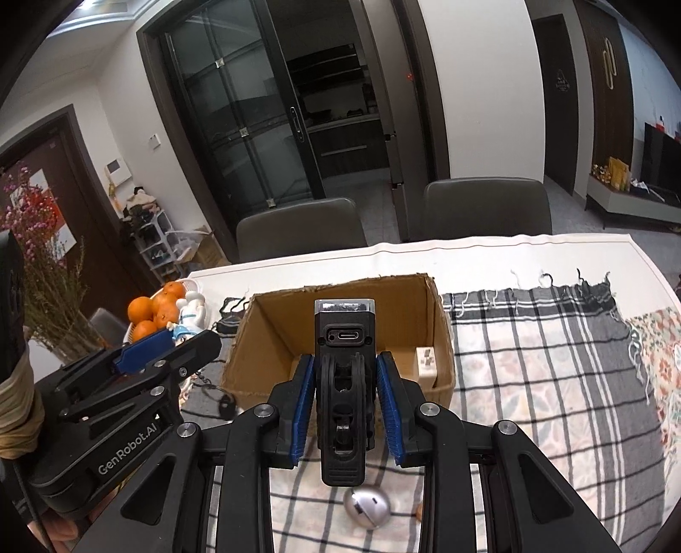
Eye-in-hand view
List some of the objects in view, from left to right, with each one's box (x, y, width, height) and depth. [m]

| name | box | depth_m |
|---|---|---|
| orange fruit | [127, 296, 27, 28] | 0.509 |
| orange fruit | [151, 290, 26, 29] | 0.490 |
| orange fruit | [163, 281, 23, 18] | 0.575 |
| white figurine | [166, 291, 40, 54] | 0.152 |
| brown cardboard box | [191, 235, 39, 34] | 1.653 |
| brown cardboard box | [221, 274, 234, 135] | 0.382 |
| dark gray chair | [236, 198, 131, 64] | 0.642 |
| silver computer mouse | [343, 485, 48, 45] | 0.222 |
| white small box | [413, 347, 24, 44] | 0.299 |
| dark gray chair | [423, 177, 129, 62] | 0.591 |

